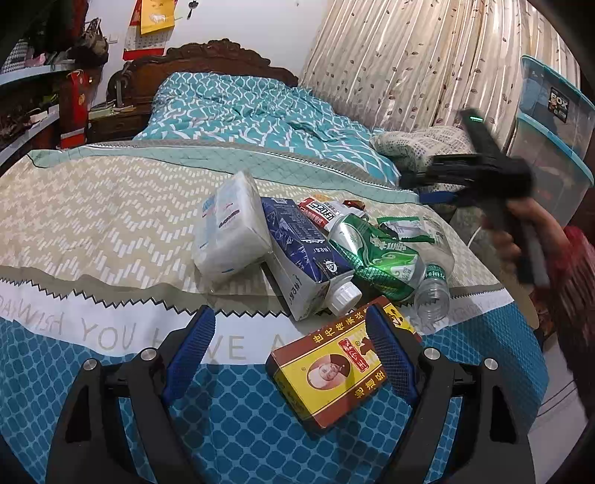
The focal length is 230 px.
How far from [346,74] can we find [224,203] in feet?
6.764

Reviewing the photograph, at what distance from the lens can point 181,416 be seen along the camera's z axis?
10.0cm

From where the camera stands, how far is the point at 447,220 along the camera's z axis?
69.7cm

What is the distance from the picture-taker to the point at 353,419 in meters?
0.126

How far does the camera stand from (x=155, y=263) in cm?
18.2

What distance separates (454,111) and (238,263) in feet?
5.086

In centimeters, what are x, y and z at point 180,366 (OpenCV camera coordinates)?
(-4.2, 4.4, 7.1)

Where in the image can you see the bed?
[93, 223]

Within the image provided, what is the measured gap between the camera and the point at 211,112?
0.853 m

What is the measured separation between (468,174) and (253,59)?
223.9 centimetres

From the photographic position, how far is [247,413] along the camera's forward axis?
11.6cm

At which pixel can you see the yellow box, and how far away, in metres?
(335,369), 0.133 metres

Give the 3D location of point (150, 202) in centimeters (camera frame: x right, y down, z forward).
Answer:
(-18.1, -6.1, 24.8)

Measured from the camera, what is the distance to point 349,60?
1.438 meters

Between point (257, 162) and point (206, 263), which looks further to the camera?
point (257, 162)

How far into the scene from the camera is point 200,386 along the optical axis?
12.1cm

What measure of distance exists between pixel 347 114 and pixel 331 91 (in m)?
0.358

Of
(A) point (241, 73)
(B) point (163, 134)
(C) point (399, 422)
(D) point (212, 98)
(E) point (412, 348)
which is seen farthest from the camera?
(A) point (241, 73)
